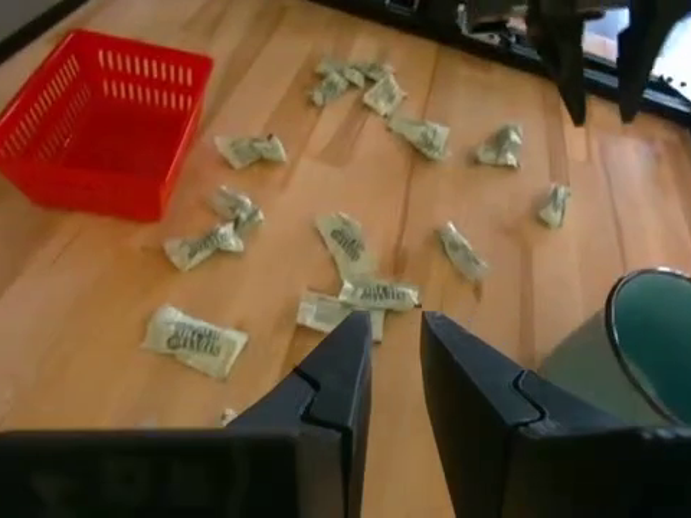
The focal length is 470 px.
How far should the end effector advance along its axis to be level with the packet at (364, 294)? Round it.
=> 8in.
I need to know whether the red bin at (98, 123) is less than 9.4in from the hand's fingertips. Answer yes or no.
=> No
